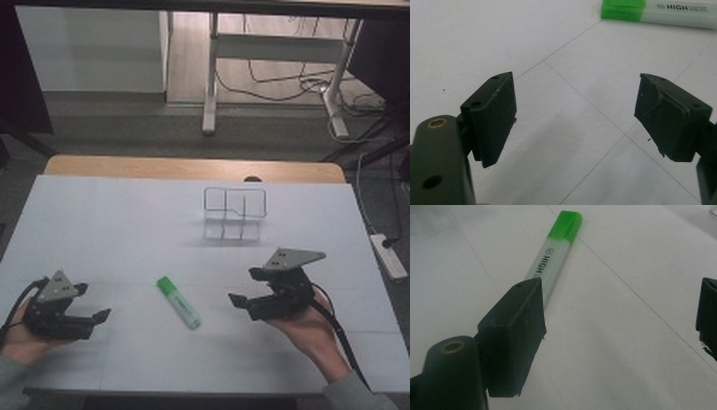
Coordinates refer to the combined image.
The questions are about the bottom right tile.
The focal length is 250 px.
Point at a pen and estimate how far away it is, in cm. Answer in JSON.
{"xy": [553, 254], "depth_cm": 22.1}
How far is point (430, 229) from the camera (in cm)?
27.8
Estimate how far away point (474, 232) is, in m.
0.27
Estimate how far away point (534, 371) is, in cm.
17.8
